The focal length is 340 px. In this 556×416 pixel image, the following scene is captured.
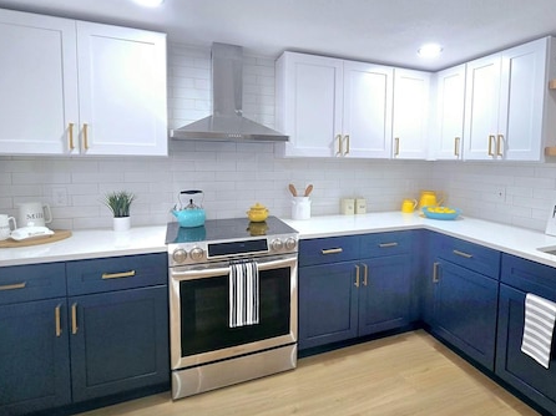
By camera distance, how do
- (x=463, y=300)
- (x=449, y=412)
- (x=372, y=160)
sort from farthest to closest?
(x=372, y=160) → (x=463, y=300) → (x=449, y=412)

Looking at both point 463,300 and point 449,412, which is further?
point 463,300

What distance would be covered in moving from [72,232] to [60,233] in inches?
5.6

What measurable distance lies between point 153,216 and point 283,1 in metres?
1.84

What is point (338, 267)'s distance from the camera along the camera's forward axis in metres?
2.58

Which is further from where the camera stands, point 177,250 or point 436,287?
point 436,287

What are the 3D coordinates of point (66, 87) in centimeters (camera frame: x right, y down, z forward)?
(-126, -74, 223)

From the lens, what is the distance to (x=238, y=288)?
7.53 feet

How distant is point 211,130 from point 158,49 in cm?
62

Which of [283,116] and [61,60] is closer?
[61,60]

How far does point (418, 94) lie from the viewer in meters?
2.98

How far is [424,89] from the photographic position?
2994 millimetres

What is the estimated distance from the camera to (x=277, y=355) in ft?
8.19

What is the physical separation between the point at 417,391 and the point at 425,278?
910 mm

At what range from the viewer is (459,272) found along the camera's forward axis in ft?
7.99

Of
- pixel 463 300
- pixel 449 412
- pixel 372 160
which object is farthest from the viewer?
pixel 372 160

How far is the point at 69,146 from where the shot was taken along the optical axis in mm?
2280

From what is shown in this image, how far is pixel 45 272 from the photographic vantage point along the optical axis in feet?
6.74

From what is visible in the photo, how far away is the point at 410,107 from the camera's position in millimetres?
2977

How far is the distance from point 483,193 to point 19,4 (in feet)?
11.9

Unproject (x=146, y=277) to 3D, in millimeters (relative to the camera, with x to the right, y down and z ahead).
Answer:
(-757, 396, 2214)

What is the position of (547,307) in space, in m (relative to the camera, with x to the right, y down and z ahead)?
(1.49, 0.55, 1.76)

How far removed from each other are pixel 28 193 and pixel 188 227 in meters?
1.05
